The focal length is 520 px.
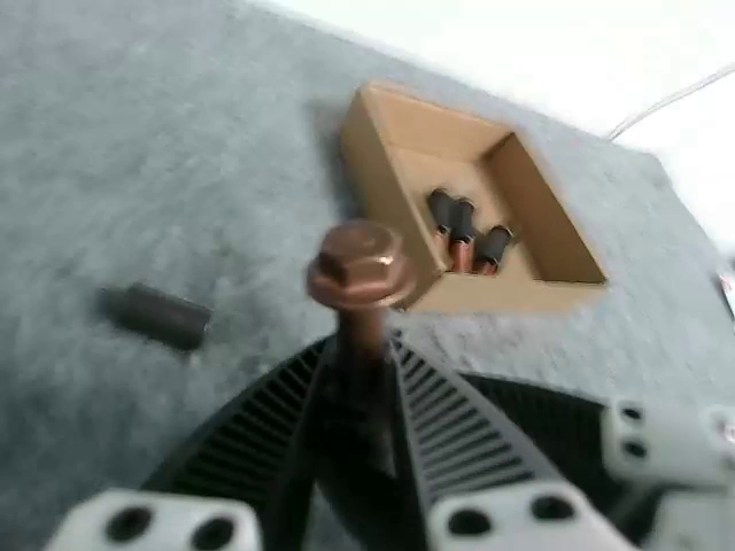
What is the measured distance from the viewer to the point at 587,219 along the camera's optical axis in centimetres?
46.3

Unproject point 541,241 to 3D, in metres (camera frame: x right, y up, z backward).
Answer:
(0.132, 0.028, -0.391)

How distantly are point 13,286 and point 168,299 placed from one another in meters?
0.056

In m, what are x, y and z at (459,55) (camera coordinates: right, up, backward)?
(0.092, 0.220, -0.513)

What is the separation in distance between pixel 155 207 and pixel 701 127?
0.714m

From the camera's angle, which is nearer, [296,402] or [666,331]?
[296,402]

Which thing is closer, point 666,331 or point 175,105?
point 175,105

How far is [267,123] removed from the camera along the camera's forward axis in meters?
0.329

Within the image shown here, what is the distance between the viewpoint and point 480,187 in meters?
0.400

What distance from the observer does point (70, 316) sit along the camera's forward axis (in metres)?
0.202

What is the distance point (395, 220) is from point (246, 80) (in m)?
0.146

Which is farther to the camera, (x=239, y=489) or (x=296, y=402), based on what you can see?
(x=296, y=402)

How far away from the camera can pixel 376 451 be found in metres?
0.120

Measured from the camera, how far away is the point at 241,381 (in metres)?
0.218

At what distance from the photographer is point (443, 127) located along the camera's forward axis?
0.389 m

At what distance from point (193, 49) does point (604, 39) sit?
1.386ft

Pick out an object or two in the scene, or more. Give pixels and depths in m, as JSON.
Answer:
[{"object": "dark sleeve", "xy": [155, 315], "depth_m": 0.205}, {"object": "copper bolt", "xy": [360, 265], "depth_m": 0.103}]

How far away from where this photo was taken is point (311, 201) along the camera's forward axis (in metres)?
0.305
